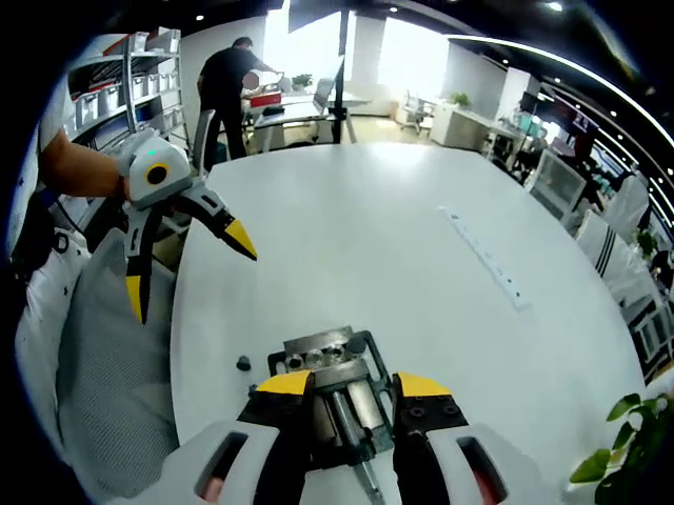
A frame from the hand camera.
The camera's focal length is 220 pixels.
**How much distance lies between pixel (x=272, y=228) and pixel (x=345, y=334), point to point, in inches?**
10.6 inches

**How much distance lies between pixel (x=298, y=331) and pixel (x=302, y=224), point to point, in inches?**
8.6 inches

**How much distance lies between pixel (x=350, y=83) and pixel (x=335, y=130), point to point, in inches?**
142.5 inches

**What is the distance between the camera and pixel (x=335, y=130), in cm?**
86.1 centimetres

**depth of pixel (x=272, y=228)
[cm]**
41.2 centimetres

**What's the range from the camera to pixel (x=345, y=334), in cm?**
24.1 centimetres

